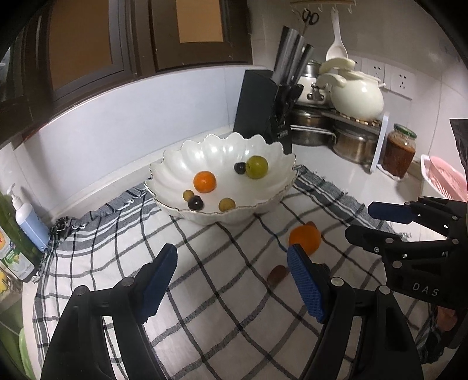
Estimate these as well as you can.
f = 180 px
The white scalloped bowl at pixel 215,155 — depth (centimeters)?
Its depth is about 43.5 centimeters.
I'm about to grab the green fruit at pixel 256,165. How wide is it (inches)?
I'd say 1.8 inches.
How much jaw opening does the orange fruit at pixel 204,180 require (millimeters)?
45 millimeters
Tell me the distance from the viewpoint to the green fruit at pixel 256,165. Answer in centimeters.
35.4 centimeters from the camera.
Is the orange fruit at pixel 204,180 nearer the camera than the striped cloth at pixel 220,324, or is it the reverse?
The striped cloth is nearer.
